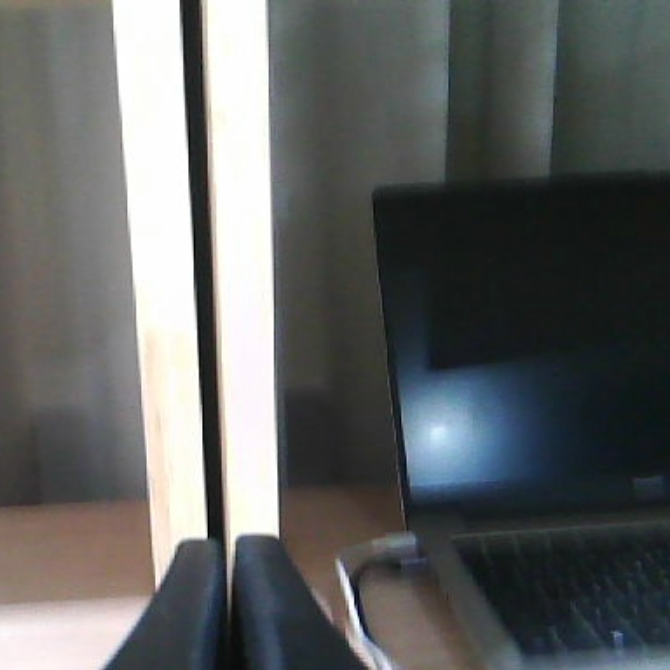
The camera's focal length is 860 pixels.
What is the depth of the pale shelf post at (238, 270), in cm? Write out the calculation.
Physical size ≈ 1.9 cm
Opposite edges: (214, 271), (273, 269)
Apparent size = √((273 − 214)² + (271 − 269)²) = 59 px
Depth = focal length × physical size / apparent size = 860 × 1.9 / 59 = 27.7 cm
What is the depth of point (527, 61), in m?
0.61
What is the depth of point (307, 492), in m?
0.60
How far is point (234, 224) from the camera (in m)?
0.26
